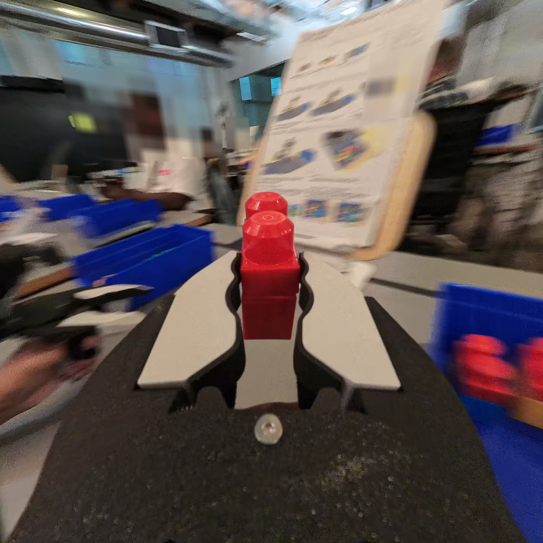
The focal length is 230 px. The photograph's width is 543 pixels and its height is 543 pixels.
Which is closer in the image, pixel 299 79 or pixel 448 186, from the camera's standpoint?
pixel 299 79

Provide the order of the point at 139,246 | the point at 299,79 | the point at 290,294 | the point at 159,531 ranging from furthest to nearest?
the point at 139,246 > the point at 299,79 > the point at 290,294 > the point at 159,531

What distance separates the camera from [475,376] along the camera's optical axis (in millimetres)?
236

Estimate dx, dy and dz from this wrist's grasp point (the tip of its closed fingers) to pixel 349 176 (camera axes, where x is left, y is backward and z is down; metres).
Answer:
(-0.136, -0.251, -0.155)

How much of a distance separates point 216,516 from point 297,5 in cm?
562.0

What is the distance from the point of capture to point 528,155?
65.19 inches

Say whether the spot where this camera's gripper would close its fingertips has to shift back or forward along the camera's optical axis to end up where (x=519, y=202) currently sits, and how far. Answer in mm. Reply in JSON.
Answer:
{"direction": "forward", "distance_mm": 1517}

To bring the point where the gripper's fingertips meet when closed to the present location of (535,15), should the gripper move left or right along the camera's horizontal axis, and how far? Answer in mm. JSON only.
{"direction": "right", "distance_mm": 3446}

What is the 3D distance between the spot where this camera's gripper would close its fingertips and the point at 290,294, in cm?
3.1

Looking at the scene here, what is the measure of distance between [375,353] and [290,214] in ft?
1.349

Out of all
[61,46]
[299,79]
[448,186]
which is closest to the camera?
[299,79]

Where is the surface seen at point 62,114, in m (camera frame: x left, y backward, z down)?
(2.650, -2.887, -1.987)

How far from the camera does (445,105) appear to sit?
138.5cm

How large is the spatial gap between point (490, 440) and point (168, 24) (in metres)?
6.355

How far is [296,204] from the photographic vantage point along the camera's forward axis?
451mm

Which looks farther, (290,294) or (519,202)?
(519,202)

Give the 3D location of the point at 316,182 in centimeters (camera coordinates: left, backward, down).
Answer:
(-8.4, -42.8, -16.7)

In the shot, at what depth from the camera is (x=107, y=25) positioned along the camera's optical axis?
3.448 metres

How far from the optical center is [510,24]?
314.5cm

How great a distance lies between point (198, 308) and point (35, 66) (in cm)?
550.0

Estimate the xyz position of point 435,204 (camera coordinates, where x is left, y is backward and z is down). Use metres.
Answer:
(-1.072, -1.487, -0.435)

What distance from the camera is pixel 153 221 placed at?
1049 millimetres

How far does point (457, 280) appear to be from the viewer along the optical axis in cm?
48.2

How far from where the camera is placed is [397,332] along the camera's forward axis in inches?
3.03

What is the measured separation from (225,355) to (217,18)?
17.328 feet

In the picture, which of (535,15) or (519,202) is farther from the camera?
(535,15)

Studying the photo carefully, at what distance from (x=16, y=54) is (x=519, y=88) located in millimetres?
6180
